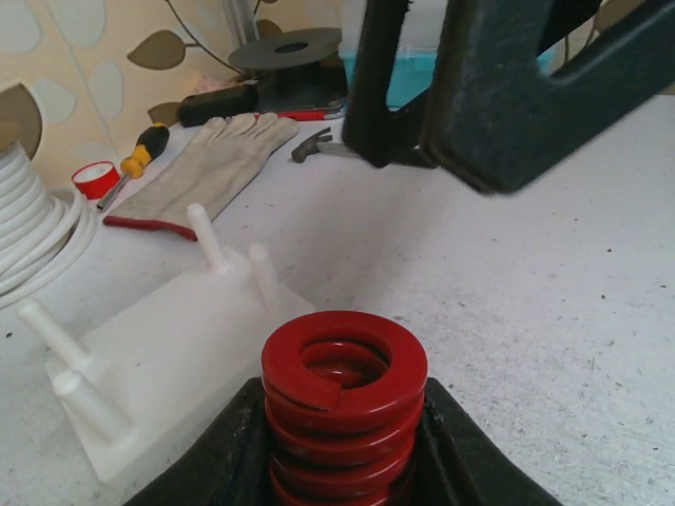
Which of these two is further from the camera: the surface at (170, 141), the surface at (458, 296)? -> the surface at (170, 141)
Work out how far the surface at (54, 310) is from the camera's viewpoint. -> Around 35.1 cm.
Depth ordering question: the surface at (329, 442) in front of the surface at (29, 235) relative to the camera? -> yep
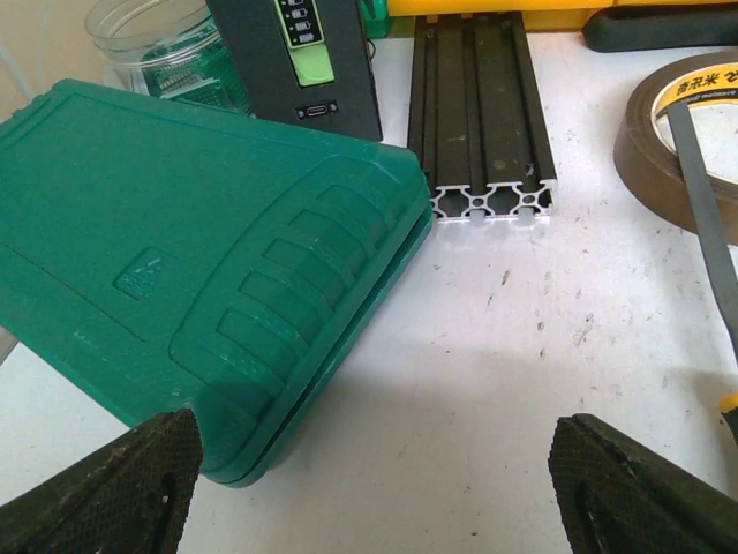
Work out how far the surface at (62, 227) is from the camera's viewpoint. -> Around 16.4 cm.
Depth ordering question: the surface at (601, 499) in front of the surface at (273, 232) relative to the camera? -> yep
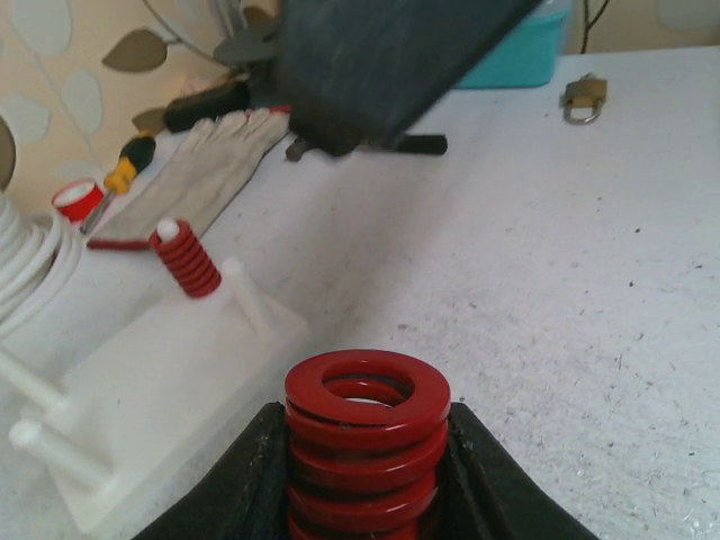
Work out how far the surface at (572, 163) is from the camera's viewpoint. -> Around 35.9 cm.
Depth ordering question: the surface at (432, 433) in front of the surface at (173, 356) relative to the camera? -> yep
